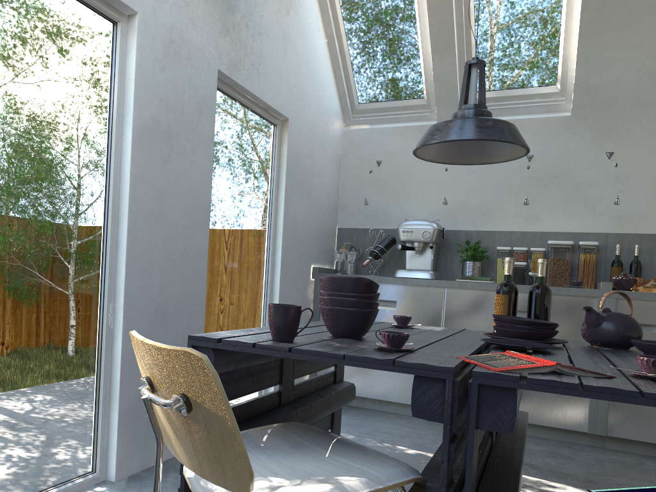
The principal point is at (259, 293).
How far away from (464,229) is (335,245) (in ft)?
3.60

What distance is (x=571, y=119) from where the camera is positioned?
4.23 meters

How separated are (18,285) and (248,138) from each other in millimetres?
1992

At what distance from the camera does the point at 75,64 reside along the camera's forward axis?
232 centimetres

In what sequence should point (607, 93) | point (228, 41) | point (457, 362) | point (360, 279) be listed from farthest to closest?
1. point (607, 93)
2. point (228, 41)
3. point (360, 279)
4. point (457, 362)

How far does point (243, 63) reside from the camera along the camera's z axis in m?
3.38

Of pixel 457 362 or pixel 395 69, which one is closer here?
pixel 457 362

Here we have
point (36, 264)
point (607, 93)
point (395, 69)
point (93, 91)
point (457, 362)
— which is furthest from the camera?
point (395, 69)

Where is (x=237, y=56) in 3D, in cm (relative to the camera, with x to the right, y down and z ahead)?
(-11, -140, 331)

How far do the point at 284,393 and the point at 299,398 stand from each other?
192mm

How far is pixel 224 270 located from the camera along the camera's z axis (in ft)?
11.4

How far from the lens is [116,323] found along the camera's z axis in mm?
2561

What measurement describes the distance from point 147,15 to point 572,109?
10.8 feet

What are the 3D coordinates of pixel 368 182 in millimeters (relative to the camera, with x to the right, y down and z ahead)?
(978, -982, 4934)

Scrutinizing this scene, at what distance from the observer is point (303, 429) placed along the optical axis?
1797 millimetres

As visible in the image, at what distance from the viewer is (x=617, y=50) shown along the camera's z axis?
3.80 metres

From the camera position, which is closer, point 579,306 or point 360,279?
point 360,279

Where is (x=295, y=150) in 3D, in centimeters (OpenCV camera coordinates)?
(28, -106, 414)

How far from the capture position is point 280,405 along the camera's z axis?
91.0 inches

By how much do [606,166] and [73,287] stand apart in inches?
153

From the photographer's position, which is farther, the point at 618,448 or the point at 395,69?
the point at 395,69

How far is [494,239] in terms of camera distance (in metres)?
4.46

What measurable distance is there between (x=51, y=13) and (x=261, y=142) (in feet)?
5.96
